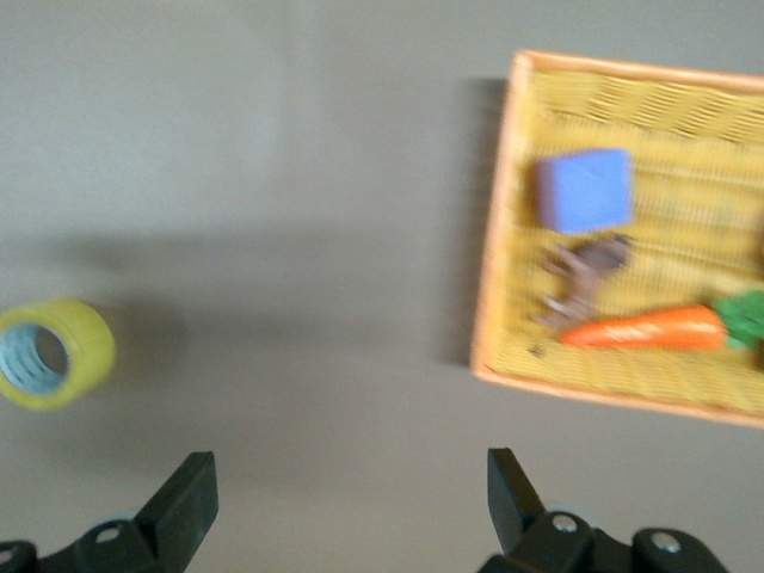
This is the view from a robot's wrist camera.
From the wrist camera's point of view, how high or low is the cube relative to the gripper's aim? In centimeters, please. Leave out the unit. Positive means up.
11.8
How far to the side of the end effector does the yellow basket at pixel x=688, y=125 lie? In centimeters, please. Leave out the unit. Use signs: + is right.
29.0
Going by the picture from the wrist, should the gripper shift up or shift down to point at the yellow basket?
up
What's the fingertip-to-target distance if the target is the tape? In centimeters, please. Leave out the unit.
44.3
